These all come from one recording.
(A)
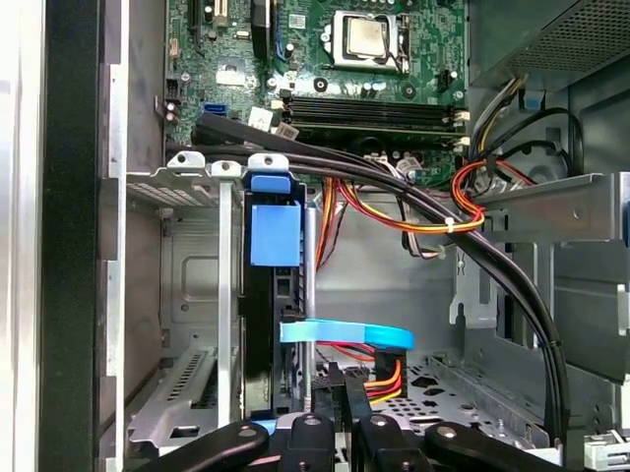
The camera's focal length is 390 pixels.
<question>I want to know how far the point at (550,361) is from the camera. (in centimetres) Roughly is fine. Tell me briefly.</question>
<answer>21 cm.</answer>
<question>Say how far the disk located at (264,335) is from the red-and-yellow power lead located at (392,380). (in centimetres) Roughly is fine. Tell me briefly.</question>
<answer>About 6 cm.</answer>
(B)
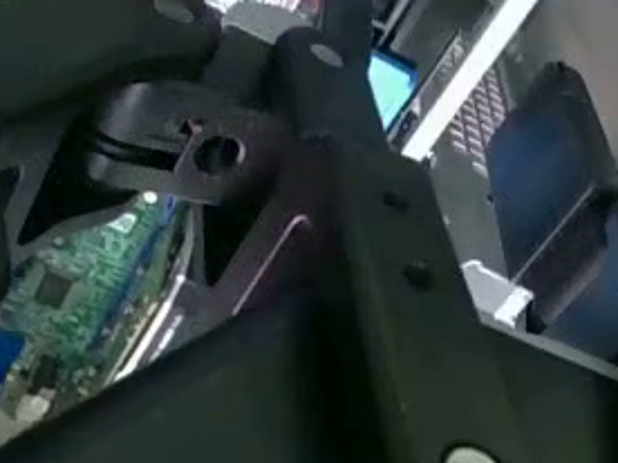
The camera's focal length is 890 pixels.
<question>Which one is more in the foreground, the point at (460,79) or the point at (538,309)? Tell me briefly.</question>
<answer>The point at (538,309), by the look of it.</answer>
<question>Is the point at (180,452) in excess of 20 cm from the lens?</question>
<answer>No.</answer>
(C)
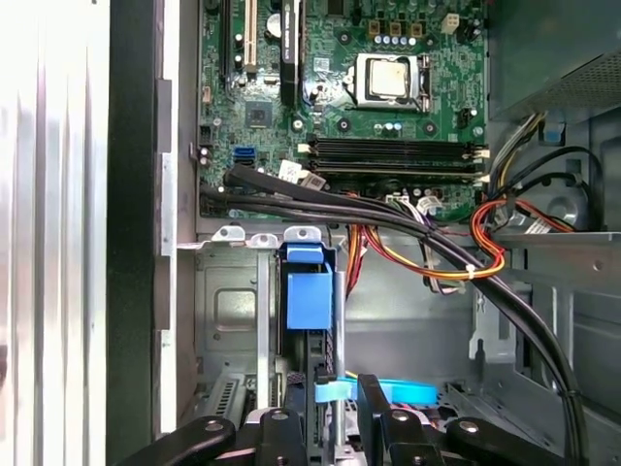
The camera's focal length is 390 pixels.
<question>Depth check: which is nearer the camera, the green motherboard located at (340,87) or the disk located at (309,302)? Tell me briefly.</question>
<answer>That's the disk.</answer>
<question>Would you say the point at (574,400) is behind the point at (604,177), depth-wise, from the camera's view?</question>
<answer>No.</answer>
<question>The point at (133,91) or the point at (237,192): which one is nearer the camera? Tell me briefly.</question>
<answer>The point at (133,91) is nearer.</answer>
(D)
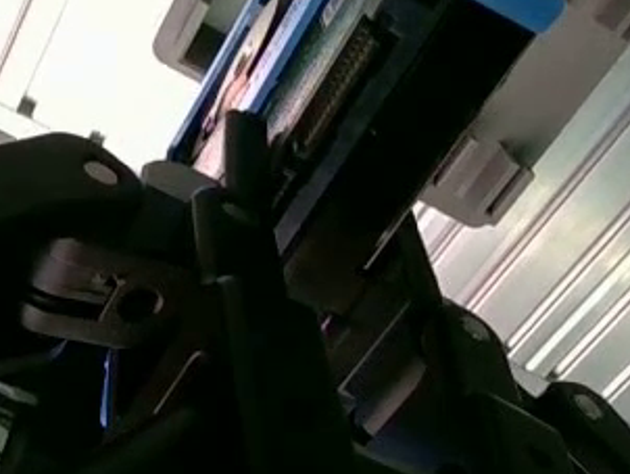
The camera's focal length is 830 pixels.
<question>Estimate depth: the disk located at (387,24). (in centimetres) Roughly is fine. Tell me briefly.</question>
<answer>Estimated at 13 cm.</answer>
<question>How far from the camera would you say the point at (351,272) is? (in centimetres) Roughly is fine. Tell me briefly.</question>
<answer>Roughly 14 cm.</answer>
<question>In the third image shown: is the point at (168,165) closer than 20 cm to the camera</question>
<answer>Yes.</answer>
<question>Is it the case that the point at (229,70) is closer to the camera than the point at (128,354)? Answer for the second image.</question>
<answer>Yes.</answer>
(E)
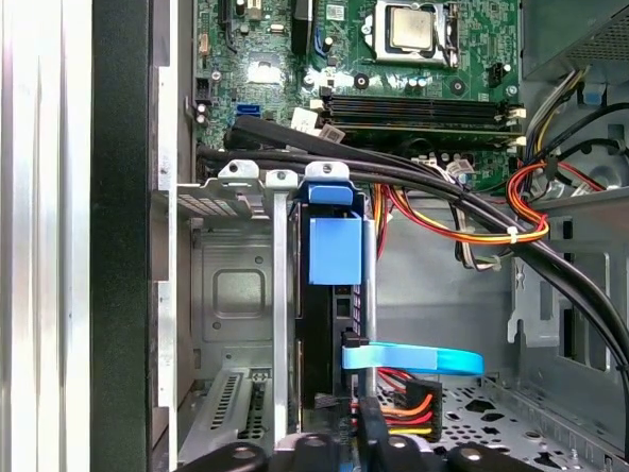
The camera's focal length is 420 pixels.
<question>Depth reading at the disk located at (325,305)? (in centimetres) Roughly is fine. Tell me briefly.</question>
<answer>That's 17 cm.</answer>
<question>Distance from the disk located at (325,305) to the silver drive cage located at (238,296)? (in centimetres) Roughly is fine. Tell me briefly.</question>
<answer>That's roughly 16 cm.</answer>
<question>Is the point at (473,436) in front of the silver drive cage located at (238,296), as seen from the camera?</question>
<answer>Yes.</answer>
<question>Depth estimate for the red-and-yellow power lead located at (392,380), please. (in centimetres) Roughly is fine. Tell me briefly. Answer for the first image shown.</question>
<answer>Roughly 18 cm from the viewpoint.</answer>
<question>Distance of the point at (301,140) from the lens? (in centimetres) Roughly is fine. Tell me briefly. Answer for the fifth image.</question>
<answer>Estimated at 24 cm.</answer>
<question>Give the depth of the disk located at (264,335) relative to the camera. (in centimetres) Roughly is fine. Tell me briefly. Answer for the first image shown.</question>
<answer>Estimated at 17 cm.</answer>
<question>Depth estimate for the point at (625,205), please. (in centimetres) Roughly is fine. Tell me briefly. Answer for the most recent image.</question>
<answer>I'd say 22 cm.</answer>
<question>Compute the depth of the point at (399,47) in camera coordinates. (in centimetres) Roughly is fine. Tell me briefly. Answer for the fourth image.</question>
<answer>Its depth is about 13 cm.</answer>
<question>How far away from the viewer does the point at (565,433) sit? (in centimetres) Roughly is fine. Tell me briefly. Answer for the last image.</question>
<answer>The point at (565,433) sits about 22 cm away.</answer>
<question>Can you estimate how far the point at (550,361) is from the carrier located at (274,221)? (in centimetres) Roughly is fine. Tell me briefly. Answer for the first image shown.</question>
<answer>Approximately 17 cm.</answer>
